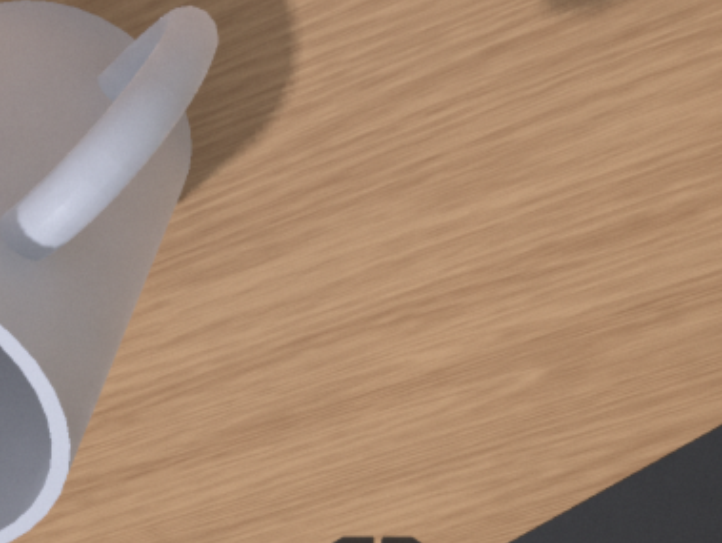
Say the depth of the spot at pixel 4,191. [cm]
17 cm
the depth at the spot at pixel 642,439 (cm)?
30 cm
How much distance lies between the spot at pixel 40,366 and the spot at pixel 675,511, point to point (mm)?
239 mm
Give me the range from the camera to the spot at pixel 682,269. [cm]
27 cm
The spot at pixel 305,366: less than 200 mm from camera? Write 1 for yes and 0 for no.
0
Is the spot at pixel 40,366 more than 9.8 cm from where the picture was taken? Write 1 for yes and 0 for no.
1
